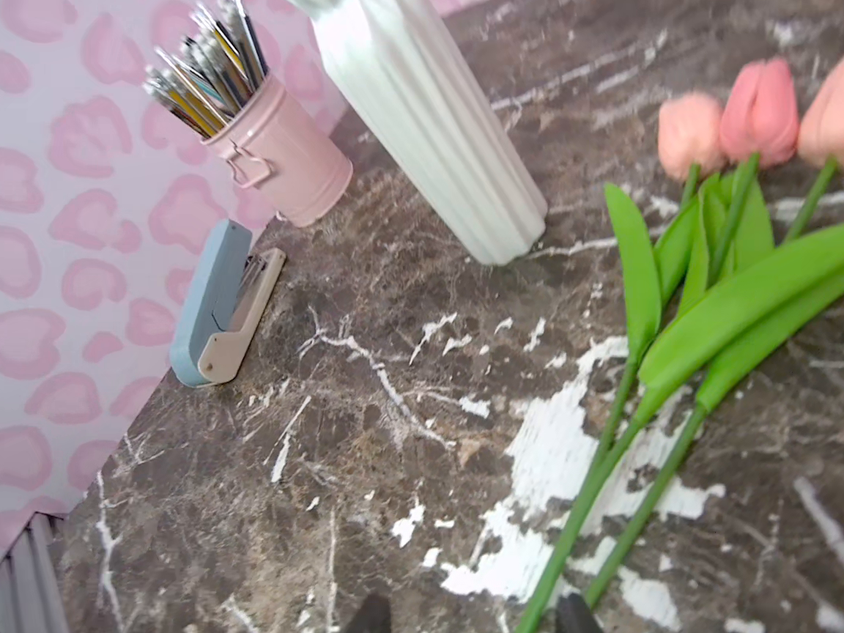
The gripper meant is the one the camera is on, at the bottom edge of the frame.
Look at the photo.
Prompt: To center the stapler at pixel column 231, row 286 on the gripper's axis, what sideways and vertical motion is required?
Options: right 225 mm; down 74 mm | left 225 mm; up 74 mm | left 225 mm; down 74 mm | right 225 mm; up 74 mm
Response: left 225 mm; down 74 mm

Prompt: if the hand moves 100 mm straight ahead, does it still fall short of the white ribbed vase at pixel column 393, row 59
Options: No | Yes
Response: Yes

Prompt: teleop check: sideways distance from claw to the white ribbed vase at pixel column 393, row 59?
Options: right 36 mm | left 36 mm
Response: left 36 mm

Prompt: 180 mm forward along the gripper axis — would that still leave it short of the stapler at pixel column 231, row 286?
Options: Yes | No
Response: Yes

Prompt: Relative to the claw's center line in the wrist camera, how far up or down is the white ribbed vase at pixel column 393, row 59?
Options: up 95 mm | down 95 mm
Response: up 95 mm

